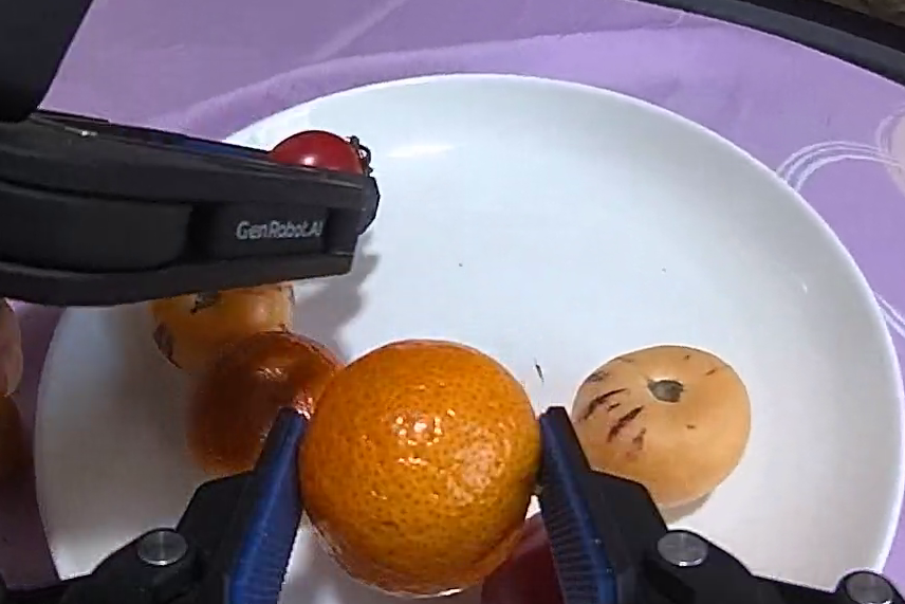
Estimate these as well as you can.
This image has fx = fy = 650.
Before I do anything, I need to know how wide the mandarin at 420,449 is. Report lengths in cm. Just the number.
4.1
